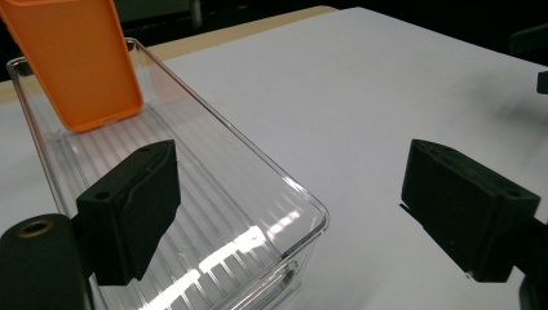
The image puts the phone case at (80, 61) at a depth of 243 mm.
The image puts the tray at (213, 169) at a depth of 250 mm.
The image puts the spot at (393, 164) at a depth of 272 mm.
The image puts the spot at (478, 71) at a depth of 441 mm.
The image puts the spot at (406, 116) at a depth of 334 mm.
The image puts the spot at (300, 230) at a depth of 213 mm.
